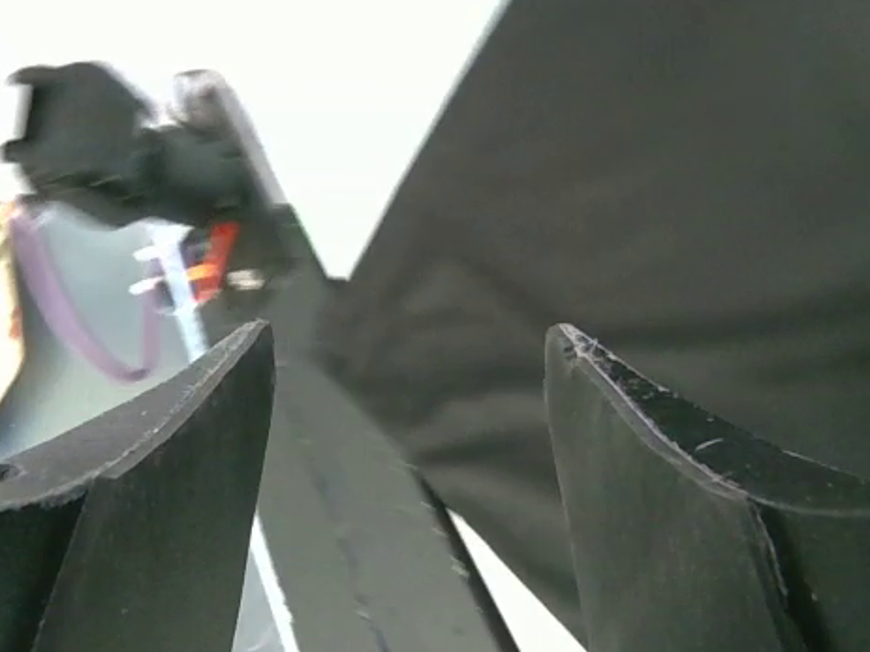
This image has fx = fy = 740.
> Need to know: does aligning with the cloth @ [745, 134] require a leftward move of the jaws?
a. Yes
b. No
b. No
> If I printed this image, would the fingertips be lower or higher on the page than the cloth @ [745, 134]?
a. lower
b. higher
a. lower
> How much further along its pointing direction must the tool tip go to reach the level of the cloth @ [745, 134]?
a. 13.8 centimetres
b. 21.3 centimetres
a. 13.8 centimetres
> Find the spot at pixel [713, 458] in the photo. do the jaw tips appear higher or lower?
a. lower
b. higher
b. higher
